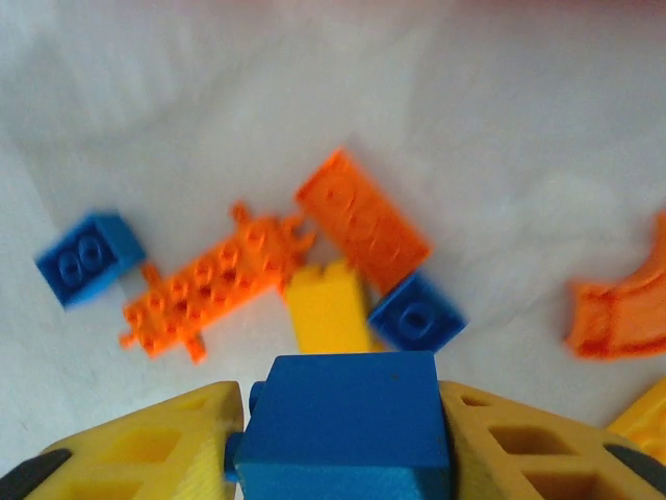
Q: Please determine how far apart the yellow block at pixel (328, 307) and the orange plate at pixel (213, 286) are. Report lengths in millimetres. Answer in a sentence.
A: The distance is about 62 millimetres.
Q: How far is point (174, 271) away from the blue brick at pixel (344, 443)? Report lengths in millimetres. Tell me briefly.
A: Looks like 176 millimetres.
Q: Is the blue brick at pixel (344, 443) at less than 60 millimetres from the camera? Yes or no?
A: No.
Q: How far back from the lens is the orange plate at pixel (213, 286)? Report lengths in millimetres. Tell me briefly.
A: Depth: 203 millimetres.
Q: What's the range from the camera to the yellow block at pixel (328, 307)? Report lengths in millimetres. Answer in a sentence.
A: That's 178 millimetres.
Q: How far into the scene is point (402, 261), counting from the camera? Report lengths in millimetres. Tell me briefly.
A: About 188 millimetres from the camera.
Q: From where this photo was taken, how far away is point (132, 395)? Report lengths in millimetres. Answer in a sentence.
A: It's 243 millimetres away.
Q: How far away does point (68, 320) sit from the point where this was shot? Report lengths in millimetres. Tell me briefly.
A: Somewhere near 246 millimetres.
